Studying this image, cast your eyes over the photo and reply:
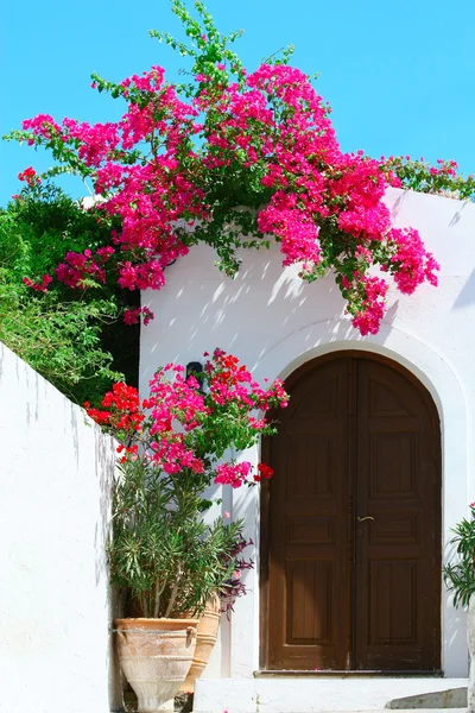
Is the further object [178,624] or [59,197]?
[59,197]

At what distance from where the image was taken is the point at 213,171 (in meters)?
9.12

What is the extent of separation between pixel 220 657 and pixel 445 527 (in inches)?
74.7

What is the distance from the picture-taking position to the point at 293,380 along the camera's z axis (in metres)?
9.33

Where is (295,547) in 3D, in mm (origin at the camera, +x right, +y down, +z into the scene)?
(439, 1452, 9094)

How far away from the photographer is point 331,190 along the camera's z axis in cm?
901

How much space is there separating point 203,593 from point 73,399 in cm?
201

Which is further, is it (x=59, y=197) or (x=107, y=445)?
(x=59, y=197)

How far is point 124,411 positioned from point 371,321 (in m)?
1.95

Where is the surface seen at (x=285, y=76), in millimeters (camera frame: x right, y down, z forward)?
(362, -2106, 8992)

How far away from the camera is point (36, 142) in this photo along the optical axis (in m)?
9.53

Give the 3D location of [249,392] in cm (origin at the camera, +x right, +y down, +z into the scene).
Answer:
(9, 26, 872)

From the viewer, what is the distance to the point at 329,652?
8891 mm

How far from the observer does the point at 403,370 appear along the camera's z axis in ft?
30.2

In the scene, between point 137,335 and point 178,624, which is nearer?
point 178,624

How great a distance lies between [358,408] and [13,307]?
2.82 m

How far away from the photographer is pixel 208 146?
29.5 ft

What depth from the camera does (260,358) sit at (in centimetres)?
918

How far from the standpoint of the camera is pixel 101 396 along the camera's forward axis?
9.27 metres

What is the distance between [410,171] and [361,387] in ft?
6.28

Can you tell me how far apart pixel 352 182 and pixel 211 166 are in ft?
3.49
